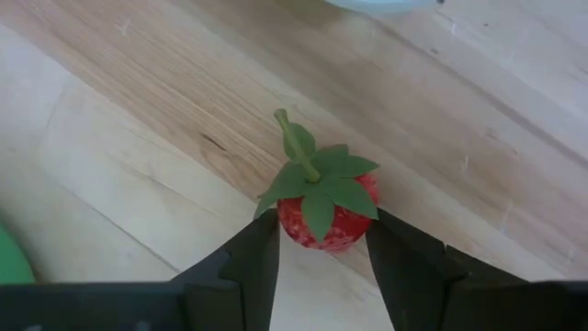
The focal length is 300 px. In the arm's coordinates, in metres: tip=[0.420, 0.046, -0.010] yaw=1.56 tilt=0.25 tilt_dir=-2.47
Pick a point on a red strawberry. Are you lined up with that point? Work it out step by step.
Red strawberry: pixel (323, 207)
Spot straight below the gripper: (324, 218)
Error right in the image ~ 0.001 m
Error up in the image ~ 0.011 m
Image right, in the arm's axes = (cos(yaw), sin(yaw)) = (cos(1.56), sin(1.56)) = (0.011, 1.000)
Image up, in the arm's axes = (-sin(yaw), cos(yaw)) = (-1.000, 0.011)
Move = error right * image right + error up * image up = 0.001 * (0.011, 1.000) + 0.011 * (-1.000, 0.011) = (-0.011, 0.001) m
New position = tip + move = (0.420, 0.046) + (-0.011, 0.001) = (0.409, 0.047) m
Distance to move = sqrt((-0.011)**2 + 0.001**2) = 0.011 m
Lined up (within 0.02 m)? 0.011 < 0.02, so yes
